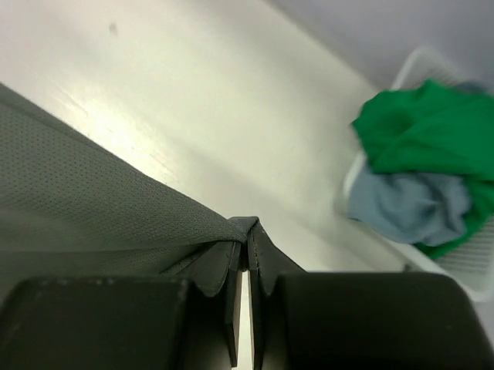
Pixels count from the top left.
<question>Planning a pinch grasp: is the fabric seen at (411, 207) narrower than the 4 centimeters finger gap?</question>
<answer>no</answer>
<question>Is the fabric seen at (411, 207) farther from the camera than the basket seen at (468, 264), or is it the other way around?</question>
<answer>the basket</answer>
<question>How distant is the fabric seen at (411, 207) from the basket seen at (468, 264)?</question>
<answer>19.9 centimeters</answer>
